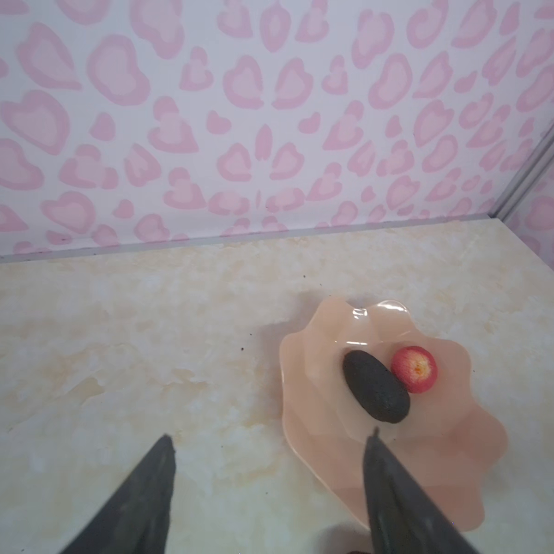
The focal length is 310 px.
[request] Pushing it away from the image centre, which direction does the small round red-yellow fruit at (x=415, y=368) go: right or left?
[reply] right
[request] As a diptych made by cutting this image in two, which panel shows the peach-pink scalloped fruit bowl at (x=449, y=441), right or left?
[reply] right
